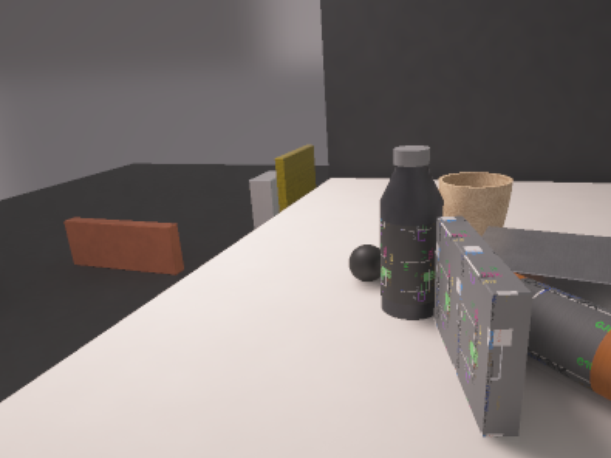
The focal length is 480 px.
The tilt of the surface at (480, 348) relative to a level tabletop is 90 degrees.
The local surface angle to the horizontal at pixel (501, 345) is 90 degrees.
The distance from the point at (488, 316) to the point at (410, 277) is 15 centimeters.
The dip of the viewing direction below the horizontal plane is 18 degrees.
